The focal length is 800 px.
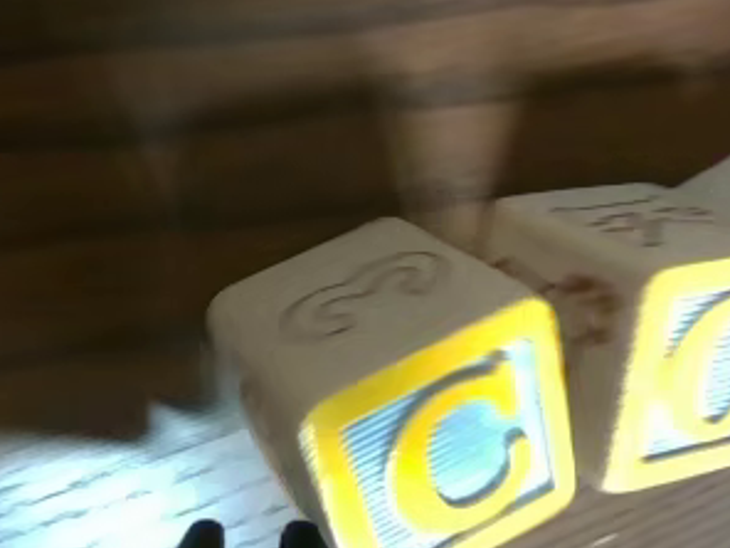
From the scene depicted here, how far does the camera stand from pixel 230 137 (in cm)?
9.6

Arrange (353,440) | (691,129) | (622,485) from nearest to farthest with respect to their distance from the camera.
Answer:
1. (353,440)
2. (622,485)
3. (691,129)

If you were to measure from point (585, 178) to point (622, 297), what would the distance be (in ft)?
0.108

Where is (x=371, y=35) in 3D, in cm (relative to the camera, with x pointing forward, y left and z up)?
(10.0, 0.0, 2.9)

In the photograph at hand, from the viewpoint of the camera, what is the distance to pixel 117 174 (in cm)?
9.0

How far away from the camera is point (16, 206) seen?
0.086 metres

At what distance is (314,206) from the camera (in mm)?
104

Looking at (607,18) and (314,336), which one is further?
(607,18)

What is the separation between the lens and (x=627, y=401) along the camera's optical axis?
0.321ft

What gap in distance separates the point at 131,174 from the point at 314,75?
0.083 ft

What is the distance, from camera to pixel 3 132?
8.3 cm

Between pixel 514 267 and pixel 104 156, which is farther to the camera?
pixel 514 267

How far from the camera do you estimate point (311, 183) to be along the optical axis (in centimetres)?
10.3

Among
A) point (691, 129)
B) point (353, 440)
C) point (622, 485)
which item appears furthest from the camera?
point (691, 129)

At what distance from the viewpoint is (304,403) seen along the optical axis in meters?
0.078

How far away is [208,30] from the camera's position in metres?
0.090

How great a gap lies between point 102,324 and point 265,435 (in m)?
0.024

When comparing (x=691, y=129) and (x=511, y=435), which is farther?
(x=691, y=129)

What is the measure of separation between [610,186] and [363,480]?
0.204 feet

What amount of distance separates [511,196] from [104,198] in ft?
0.190

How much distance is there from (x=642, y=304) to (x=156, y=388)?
2.33 inches

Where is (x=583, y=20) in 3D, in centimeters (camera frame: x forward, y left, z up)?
(11.4, -2.9, 3.4)

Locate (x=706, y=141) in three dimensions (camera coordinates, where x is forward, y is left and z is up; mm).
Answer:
(133, -52, 20)
